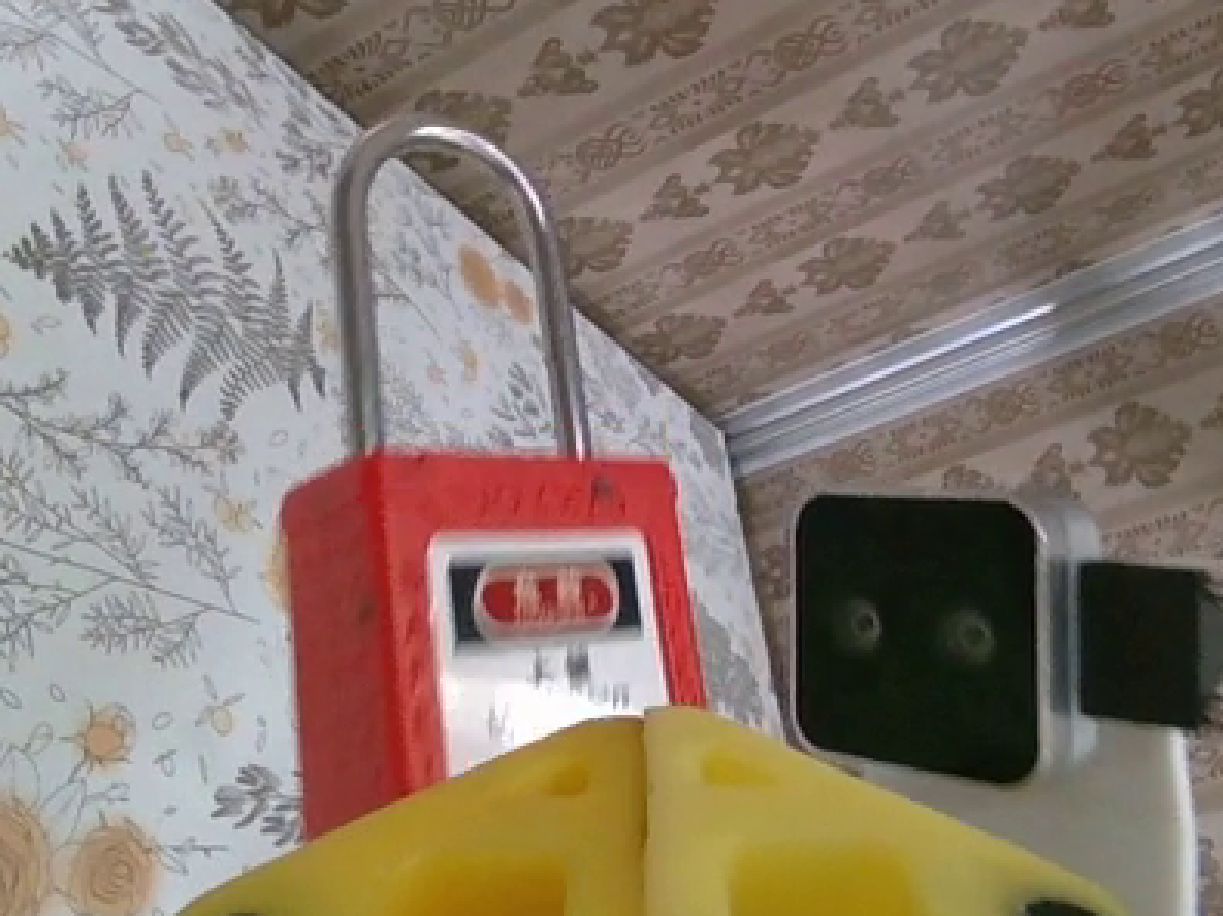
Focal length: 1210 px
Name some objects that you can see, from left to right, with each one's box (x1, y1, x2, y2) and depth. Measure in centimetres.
- red padlock: [282, 118, 703, 836], 11.3 cm
- black camera module: [793, 495, 1040, 783], 17.9 cm

